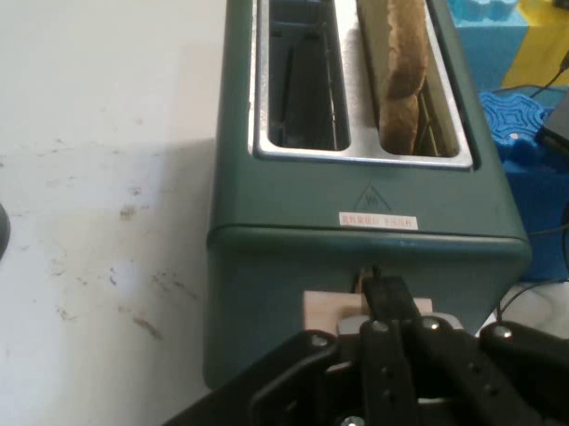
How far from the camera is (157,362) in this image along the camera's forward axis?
0.34 meters

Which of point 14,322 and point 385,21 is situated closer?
point 385,21

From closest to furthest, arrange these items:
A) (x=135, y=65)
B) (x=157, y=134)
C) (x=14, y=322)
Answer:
(x=14, y=322) < (x=157, y=134) < (x=135, y=65)

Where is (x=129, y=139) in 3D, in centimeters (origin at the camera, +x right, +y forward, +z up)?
(-12.4, 45.3, 5.9)

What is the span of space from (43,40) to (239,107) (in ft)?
1.18

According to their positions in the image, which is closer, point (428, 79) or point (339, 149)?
point (339, 149)

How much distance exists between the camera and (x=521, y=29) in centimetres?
107.1

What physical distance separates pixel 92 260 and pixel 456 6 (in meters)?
0.93

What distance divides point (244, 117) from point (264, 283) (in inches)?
2.88

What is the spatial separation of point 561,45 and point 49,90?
98.5 cm

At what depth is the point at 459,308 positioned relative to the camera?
0.24 meters

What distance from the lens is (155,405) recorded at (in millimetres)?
320

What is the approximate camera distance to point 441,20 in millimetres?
309

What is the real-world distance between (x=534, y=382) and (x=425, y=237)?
87 millimetres

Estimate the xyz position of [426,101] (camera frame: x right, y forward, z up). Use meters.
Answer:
(0.070, 0.279, 0.055)

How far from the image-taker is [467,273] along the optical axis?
8.81 inches

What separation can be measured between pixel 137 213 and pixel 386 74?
23.4 centimetres

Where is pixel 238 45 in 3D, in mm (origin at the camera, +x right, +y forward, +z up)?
(-23, 281, 84)

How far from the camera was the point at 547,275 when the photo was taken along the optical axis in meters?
1.03

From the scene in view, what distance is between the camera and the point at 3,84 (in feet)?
1.58

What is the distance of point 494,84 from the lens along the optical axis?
46.03 inches

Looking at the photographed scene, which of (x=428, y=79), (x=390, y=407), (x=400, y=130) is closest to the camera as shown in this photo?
(x=390, y=407)

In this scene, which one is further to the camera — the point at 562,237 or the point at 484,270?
the point at 562,237
